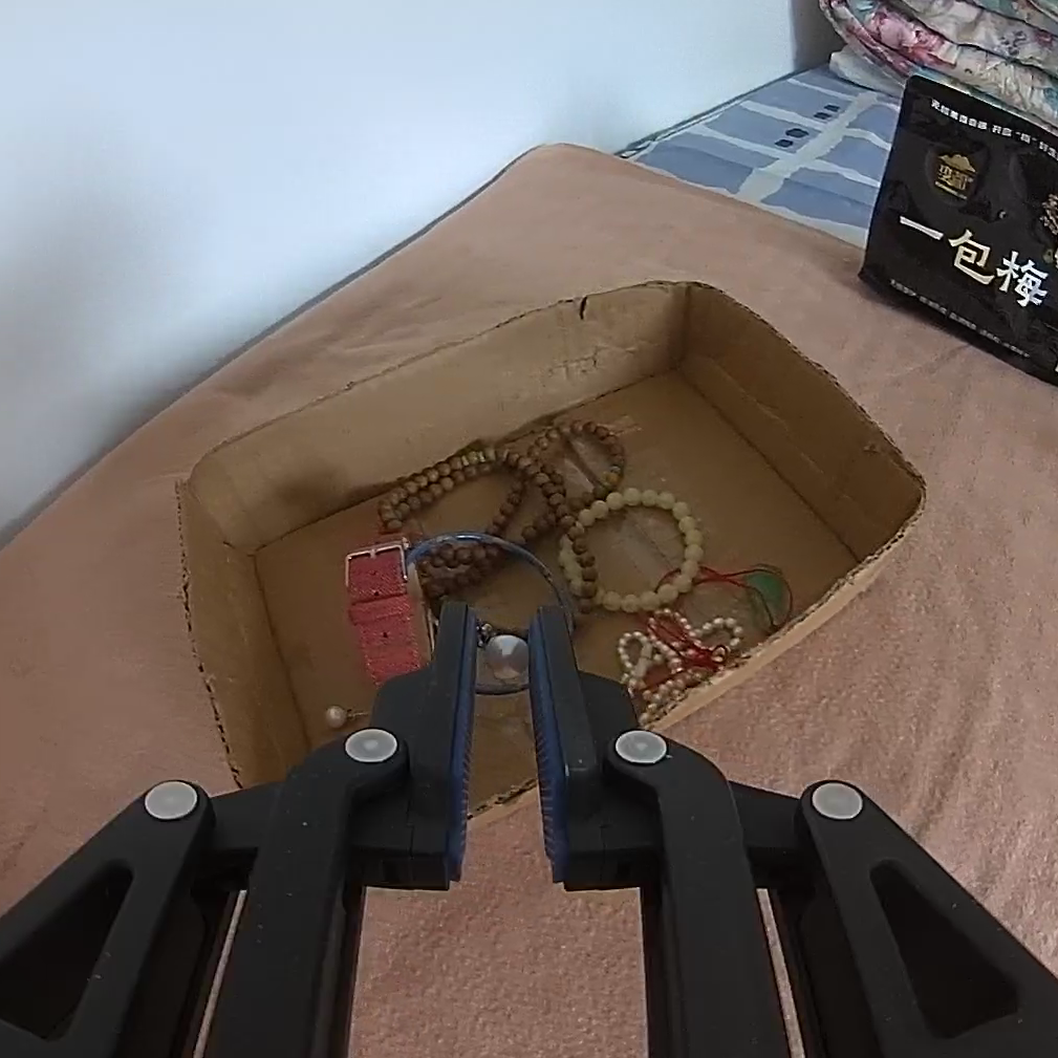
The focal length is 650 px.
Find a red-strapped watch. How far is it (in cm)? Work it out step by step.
Location: (389, 624)
Opposite edges: (351, 622), (419, 604)
Apparent size = √((419 − 351)² + (622 − 604)²) = 70 px
Real size ≈ 2.3 cm
Depth = focal length × real size ÷ apparent size = 650 × 2.3 ÷ 70 = 21.4 cm
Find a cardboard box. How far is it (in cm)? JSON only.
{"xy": [721, 416], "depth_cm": 31.4}
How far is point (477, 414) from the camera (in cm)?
30.4
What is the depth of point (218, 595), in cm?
23.0
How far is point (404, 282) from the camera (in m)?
0.433
